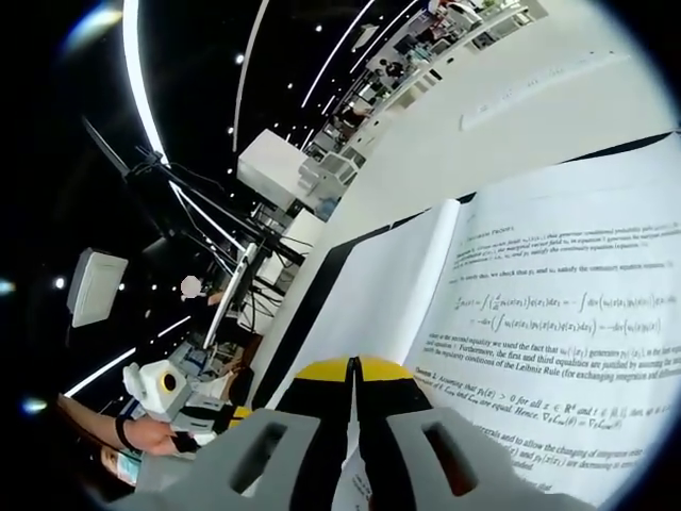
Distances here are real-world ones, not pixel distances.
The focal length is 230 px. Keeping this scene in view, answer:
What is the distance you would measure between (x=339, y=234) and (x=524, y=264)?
359 mm

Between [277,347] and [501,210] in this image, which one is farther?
[277,347]

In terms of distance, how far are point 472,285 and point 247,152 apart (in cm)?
493.7

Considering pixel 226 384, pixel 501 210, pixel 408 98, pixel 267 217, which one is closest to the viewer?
pixel 501 210

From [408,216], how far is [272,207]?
4854 millimetres

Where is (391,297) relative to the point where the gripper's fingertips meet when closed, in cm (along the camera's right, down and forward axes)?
(2.6, -3.5, 3.4)

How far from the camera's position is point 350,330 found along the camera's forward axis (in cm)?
18.5

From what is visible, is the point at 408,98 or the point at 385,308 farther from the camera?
the point at 408,98

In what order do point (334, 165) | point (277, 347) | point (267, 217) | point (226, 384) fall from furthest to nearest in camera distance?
point (267, 217), point (334, 165), point (226, 384), point (277, 347)

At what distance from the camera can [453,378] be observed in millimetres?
77

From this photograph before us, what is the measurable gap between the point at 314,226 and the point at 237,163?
3.328 metres

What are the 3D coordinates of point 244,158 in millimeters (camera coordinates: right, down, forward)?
(-2145, -2069, 3869)

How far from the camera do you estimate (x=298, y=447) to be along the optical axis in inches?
1.66

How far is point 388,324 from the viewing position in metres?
0.141

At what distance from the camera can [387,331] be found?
0.451ft

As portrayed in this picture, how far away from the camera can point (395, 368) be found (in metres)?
0.093

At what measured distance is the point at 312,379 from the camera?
3.15 inches

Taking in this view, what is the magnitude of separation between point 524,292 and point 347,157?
3.331 m

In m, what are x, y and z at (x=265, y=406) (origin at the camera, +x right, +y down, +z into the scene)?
(-0.115, 0.199, 0.244)

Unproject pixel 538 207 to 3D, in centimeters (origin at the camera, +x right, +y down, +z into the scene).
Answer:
(9.3, -2.6, 8.0)

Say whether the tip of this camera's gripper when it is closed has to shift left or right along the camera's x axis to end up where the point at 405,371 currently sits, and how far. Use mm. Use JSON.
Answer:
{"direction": "right", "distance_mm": 21}

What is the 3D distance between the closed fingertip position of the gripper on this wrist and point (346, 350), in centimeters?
4.6

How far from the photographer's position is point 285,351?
30.2 cm

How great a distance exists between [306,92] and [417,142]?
533.8cm

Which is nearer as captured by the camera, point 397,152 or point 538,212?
point 538,212

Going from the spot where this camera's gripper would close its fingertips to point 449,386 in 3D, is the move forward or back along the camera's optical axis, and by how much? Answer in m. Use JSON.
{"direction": "back", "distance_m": 0.049}

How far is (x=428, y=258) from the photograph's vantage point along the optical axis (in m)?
0.142
